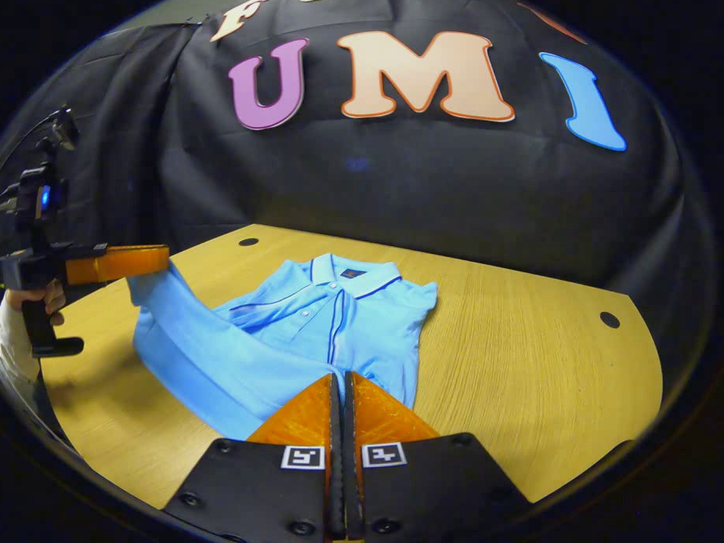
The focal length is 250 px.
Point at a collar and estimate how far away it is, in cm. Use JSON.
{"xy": [381, 275], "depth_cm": 41.9}
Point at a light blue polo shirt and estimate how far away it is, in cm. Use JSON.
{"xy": [328, 318], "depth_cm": 32.2}
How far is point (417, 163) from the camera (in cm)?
45.3
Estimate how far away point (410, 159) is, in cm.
45.4
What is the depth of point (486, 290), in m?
0.379
